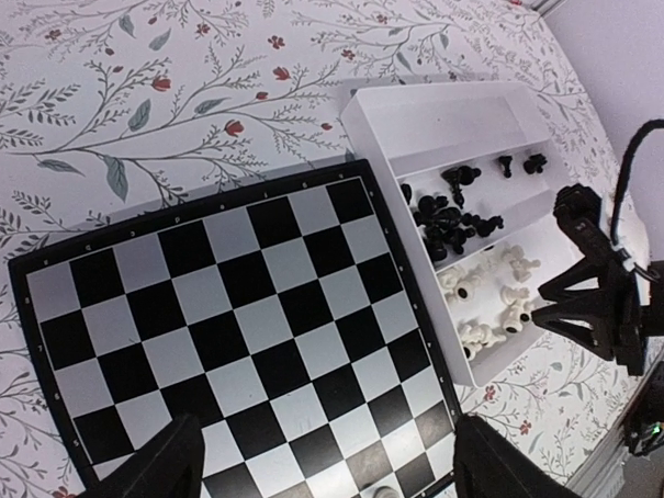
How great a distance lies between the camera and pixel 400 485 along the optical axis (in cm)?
24.6

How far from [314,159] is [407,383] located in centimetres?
19.2

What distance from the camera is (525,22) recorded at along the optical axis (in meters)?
0.536

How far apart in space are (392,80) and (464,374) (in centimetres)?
28.8

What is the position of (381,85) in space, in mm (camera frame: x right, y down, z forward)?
(50, -164, 348)

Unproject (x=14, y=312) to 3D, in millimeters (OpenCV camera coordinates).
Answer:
(-215, 43, 188)

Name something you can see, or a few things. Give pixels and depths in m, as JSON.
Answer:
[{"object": "board", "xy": [233, 309], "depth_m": 0.233}, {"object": "tray", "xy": [418, 105], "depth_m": 0.356}]

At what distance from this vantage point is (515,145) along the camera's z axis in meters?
0.371

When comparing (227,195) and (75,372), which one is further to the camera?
(227,195)

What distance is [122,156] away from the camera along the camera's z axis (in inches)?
9.47

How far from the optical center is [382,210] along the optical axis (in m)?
0.294

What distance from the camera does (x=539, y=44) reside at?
1.745 ft

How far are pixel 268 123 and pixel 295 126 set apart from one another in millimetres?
23

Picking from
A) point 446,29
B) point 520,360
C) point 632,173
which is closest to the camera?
point 520,360

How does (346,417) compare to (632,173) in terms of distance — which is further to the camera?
(632,173)

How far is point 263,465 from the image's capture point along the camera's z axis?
21.6cm

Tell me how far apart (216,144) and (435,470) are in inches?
12.28

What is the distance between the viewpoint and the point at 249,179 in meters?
0.275
